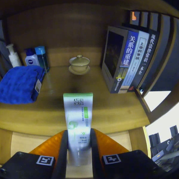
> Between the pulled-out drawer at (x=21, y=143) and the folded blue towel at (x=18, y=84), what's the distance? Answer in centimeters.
about 27.4 centimeters
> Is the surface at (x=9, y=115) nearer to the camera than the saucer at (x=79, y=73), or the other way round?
the surface at (x=9, y=115)
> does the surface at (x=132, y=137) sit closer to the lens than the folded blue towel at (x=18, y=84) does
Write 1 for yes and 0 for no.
0
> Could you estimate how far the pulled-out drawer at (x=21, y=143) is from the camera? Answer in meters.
about 0.266 meters
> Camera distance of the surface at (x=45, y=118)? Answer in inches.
about 9.9 inches
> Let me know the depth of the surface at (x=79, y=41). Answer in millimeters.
about 378 millimeters
